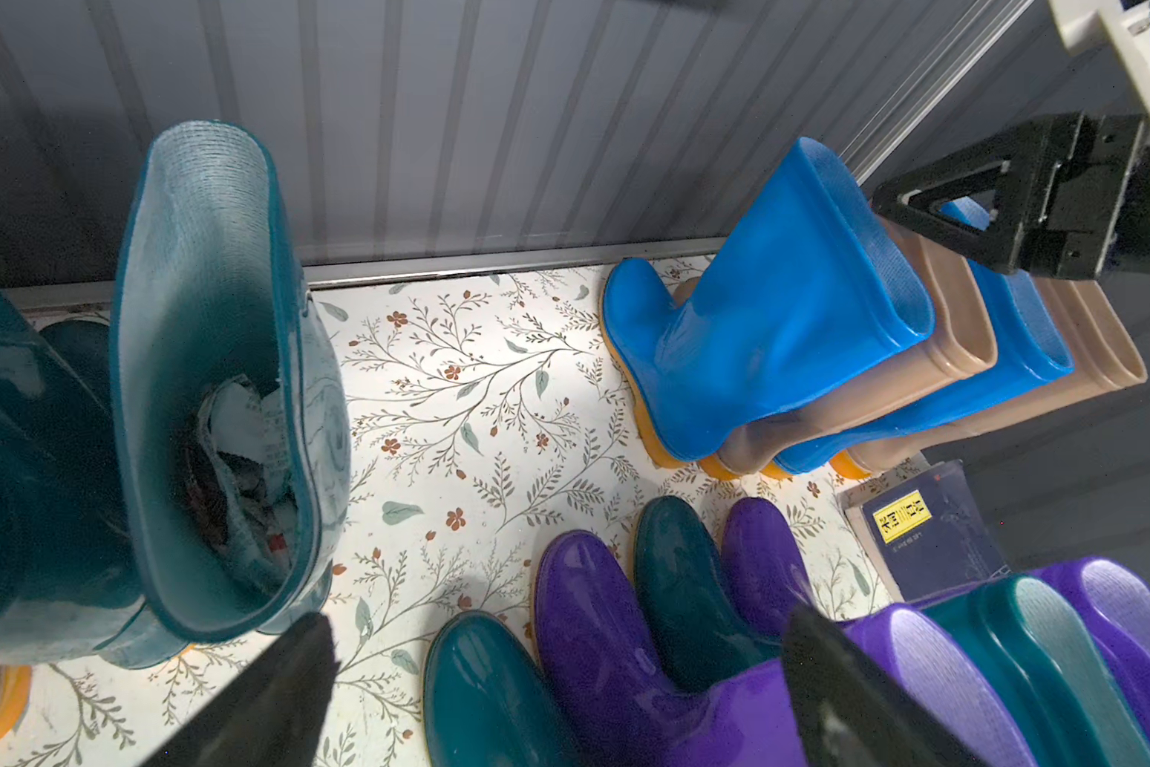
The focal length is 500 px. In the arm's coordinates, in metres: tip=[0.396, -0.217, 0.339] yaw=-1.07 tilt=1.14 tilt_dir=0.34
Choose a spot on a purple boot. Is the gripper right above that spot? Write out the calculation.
Purple boot: at (661, 742)
Where the gripper would land: (404, 715)
Offset right in the picture ≈ 0.137 m
Offset up in the picture ≈ -0.016 m
Picture right, in the arm's axes = (cos(yaw), sin(yaw)) = (cos(-1.07), sin(-1.07)) = (0.480, -0.877)
Picture up, in the arm's axes = (-sin(yaw), cos(yaw)) = (0.877, 0.480)
Move = offset right · picture right + offset up · picture up = 0.137 · (0.480, -0.877) + (-0.016) · (0.877, 0.480) = (0.052, -0.128) m
Target = tip + move = (0.396, -0.217) + (0.052, -0.128) = (0.448, -0.345) m
Length of the move = √(0.052² + (-0.128)²) = 0.138 m
Lined up (within 0.02 m)? 0.138 ≥ 0.02, so no
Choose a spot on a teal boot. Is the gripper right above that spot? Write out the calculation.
Teal boot: at (498, 732)
Where the gripper would land: (404, 715)
Offset right in the picture ≈ 0.054 m
Offset up in the picture ≈ -0.010 m
Picture right, in the arm's axes = (cos(yaw), sin(yaw)) = (cos(-1.07), sin(-1.07)) = (0.480, -0.877)
Picture up, in the arm's axes = (-sin(yaw), cos(yaw)) = (0.877, 0.480)
Move = offset right · picture right + offset up · picture up = 0.054 · (0.480, -0.877) + (-0.010) · (0.877, 0.480) = (0.017, -0.052) m
Target = tip + move = (0.396, -0.217) + (0.017, -0.052) = (0.413, -0.269) m
Length of the move = √(0.017² + (-0.052)²) = 0.055 m
Lined up (within 0.02 m)? 0.055 ≥ 0.02, so no
